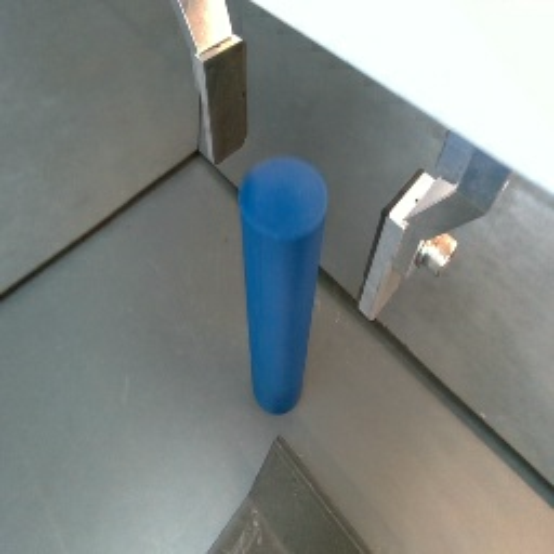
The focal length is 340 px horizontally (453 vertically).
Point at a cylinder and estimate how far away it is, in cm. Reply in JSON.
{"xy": [284, 200], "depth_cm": 15.2}
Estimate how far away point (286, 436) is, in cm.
25.5
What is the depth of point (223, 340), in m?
0.292
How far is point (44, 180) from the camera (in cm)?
31.7
